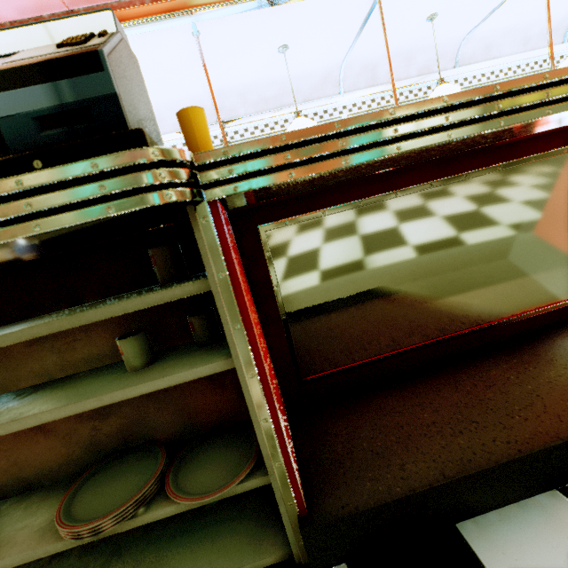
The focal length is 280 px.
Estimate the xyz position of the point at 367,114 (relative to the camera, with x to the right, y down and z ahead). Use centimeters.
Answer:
(19, -39, 66)

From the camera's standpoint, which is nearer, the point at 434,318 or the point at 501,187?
the point at 501,187

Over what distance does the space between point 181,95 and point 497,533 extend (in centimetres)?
505

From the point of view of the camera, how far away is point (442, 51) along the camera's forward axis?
14.8 feet

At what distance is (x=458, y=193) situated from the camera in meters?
1.05

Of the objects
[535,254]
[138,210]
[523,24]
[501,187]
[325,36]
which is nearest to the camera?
[138,210]

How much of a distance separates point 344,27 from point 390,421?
4355 millimetres

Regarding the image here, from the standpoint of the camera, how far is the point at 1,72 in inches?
24.0

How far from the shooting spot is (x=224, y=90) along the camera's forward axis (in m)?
4.13

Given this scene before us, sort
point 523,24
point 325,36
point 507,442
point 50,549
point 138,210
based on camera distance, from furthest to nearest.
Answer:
1. point 523,24
2. point 325,36
3. point 507,442
4. point 50,549
5. point 138,210

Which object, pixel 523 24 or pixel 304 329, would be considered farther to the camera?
pixel 523 24

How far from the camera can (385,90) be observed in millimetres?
4594

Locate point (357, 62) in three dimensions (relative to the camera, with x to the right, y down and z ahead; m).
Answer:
(1.10, -3.34, 4.29)

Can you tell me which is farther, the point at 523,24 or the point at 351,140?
the point at 523,24

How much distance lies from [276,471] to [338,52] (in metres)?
4.95

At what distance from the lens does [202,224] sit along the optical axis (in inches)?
25.7

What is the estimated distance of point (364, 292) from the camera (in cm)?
116

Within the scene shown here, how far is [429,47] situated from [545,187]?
15.7ft

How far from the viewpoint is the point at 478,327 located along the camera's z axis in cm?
136

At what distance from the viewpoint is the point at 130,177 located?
1.74ft

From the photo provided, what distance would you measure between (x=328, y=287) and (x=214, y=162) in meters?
0.65

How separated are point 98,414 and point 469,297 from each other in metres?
1.55

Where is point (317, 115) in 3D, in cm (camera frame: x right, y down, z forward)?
(54, -275, 464)
